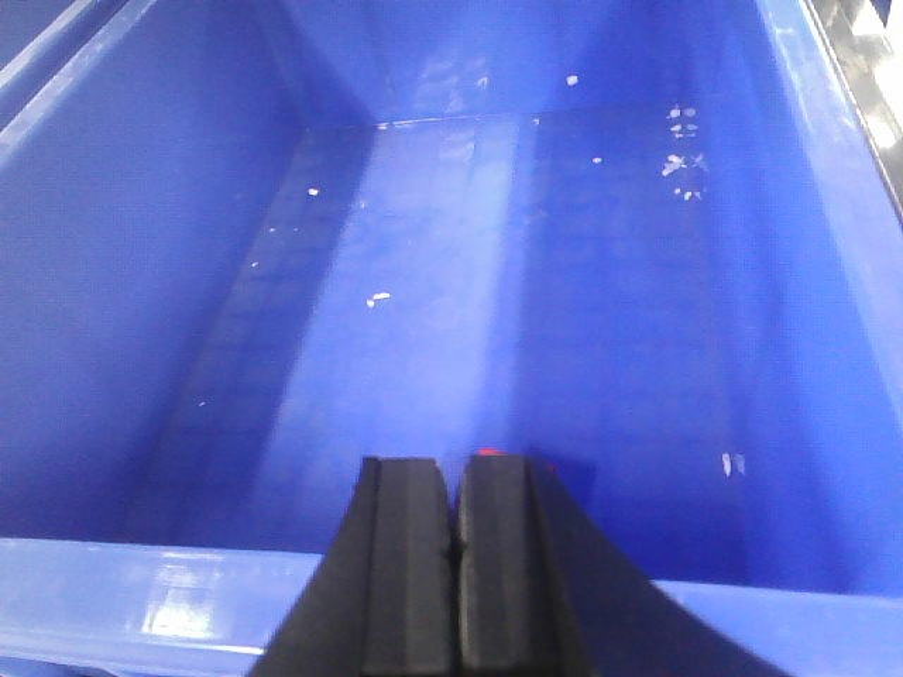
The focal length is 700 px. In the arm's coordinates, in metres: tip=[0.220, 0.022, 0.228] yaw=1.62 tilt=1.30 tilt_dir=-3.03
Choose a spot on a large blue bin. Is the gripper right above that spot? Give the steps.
Large blue bin: pixel (315, 236)
Where the gripper would land: (451, 490)
Offset right in the image ~ -0.125 m
Offset up in the image ~ 0.365 m
Image right, in the arm's axes = (cos(yaw), sin(yaw)) = (cos(1.62), sin(1.62)) = (-0.049, 0.999)
Image up, in the arm's axes = (-sin(yaw), cos(yaw)) = (-0.999, -0.049)
Move = offset right * image right + offset up * image up = -0.125 * (-0.049, 0.999) + 0.365 * (-0.999, -0.049) = (-0.359, -0.143) m
Goal = tip + move = (0.220, 0.022) + (-0.359, -0.143) = (-0.139, -0.121) m
Distance to move = sqrt((-0.359)**2 + (-0.143)**2) = 0.386 m
Lined up (within 0.02 m)? 0.386 >= 0.02, so no
